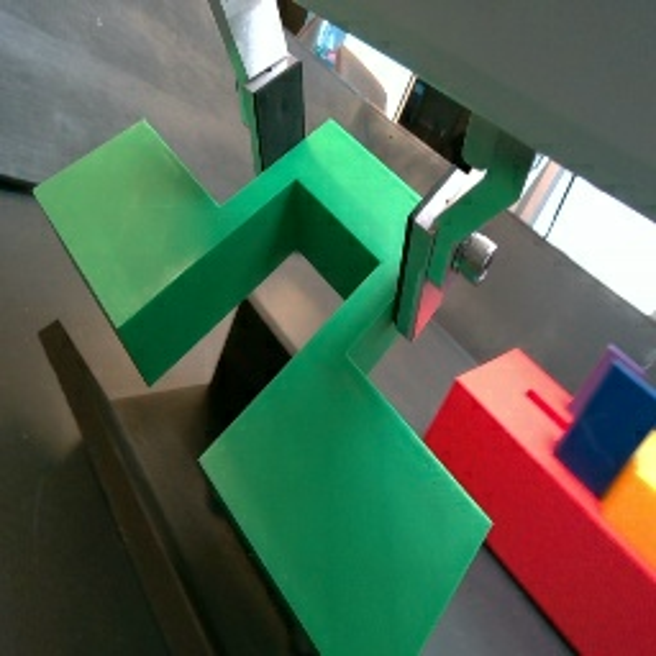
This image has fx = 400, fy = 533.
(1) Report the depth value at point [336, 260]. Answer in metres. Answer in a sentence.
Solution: The camera sees point [336, 260] at a depth of 0.155 m.
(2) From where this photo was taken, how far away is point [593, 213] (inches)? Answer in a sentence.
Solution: Along the camera's viewing axis, point [593, 213] is 38.7 in out.
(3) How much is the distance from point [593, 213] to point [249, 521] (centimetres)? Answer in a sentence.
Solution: Measured in 3D, the distance from point [593, 213] to point [249, 521] is 115.0 cm.
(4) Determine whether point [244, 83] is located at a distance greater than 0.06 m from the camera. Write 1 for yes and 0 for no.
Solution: 1
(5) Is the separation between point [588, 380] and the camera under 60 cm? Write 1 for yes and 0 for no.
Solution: 1
